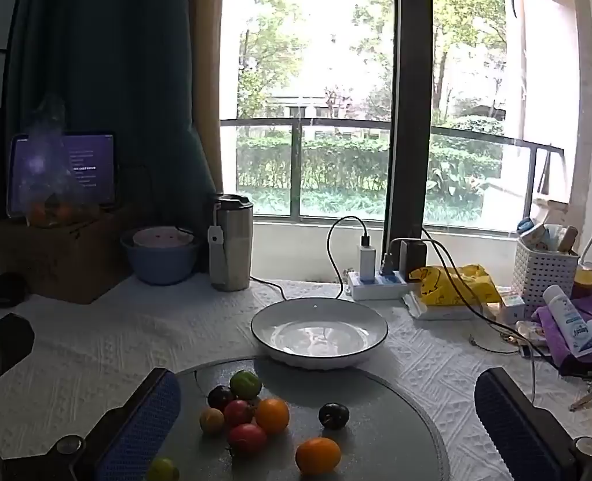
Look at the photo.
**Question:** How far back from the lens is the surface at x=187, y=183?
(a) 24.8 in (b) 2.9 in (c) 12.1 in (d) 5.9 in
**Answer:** (a) 24.8 in

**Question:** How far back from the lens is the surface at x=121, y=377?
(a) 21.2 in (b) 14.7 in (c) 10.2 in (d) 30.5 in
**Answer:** (b) 14.7 in

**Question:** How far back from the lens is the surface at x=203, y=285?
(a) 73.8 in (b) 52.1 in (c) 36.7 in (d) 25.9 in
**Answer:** (d) 25.9 in

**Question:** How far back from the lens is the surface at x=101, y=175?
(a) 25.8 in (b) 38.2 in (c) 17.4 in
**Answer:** (a) 25.8 in

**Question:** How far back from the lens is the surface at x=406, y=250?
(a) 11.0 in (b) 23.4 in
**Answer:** (b) 23.4 in

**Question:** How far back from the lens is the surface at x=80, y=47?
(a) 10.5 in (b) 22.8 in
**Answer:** (b) 22.8 in

